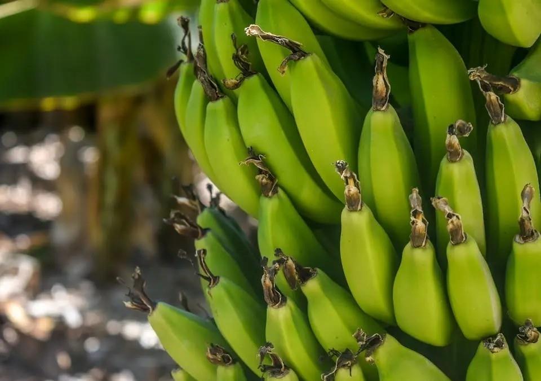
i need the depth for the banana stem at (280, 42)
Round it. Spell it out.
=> twenty-six inches
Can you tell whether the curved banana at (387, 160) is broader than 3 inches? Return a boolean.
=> false
